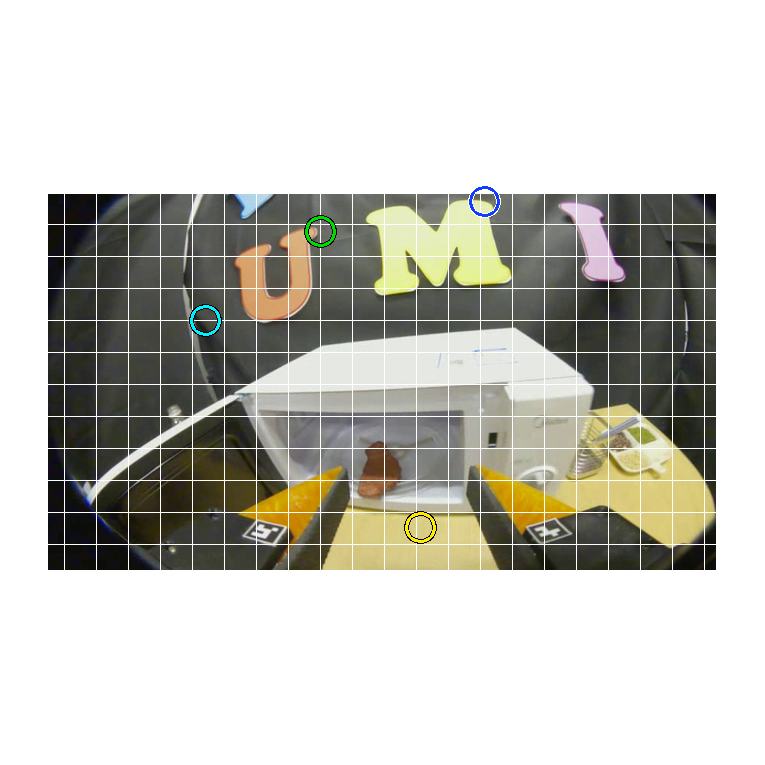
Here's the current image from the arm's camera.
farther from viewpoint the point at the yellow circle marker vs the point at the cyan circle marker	the point at the cyan circle marker
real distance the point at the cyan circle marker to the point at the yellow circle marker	1066 mm
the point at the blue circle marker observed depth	450 mm
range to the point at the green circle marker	583 mm
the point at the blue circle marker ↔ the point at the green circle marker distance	492 mm
